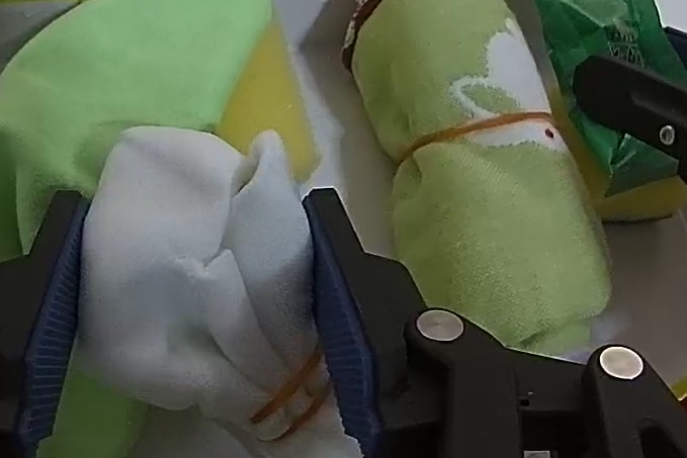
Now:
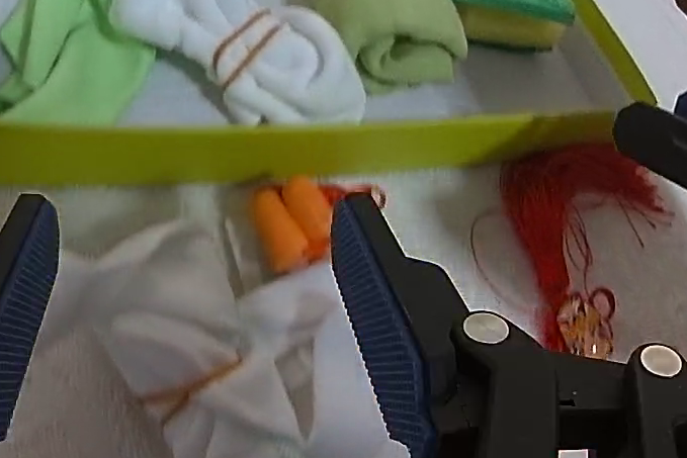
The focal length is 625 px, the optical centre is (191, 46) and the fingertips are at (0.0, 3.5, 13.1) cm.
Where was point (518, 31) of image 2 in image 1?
[643, 203]
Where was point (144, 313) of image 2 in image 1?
out of view
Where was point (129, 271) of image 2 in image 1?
out of view
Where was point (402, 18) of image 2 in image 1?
[548, 310]
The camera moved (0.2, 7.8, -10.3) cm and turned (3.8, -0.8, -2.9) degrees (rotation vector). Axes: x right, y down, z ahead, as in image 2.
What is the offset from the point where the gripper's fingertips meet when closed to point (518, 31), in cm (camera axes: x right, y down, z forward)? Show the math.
Match in image 1: (643, 203)
Lens distortion: too large to triangulate
Estimated depth ~ 25.5 cm
Right of the camera ~ 14.8 cm
Down from the camera ~ -0.7 cm
From the fingertips = (right, down, depth) - fingertips = (14.8, -0.7, 25.5) - (0.0, 3.5, 13.1) = (14.8, -4.2, 12.4) cm
Between the fingers? no
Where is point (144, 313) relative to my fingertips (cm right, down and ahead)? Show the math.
Match in image 1: out of view, so can't triangulate
Estimated depth ~ 13.8 cm
Right of the camera ~ -1.1 cm
Down from the camera ~ 6.3 cm
From the fingertips = (right, down, depth) - fingertips = (-1.1, 6.3, 13.8) - (0.0, 3.5, 13.1) = (-1.1, 2.8, 0.7) cm
Between the fingers? no
